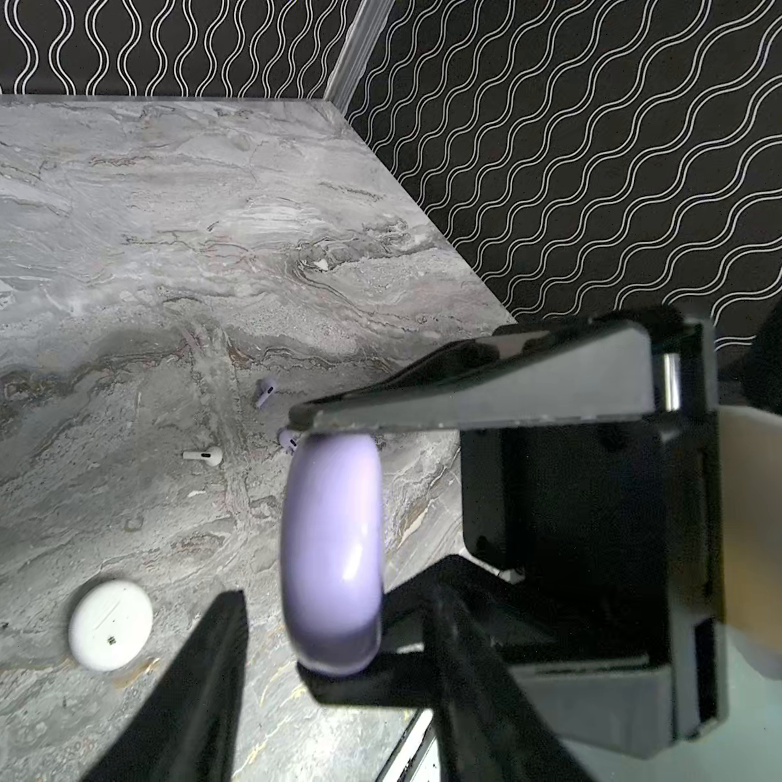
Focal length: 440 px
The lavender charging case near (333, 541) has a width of 2.1 cm.
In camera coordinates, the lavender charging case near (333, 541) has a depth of 8.5 cm.
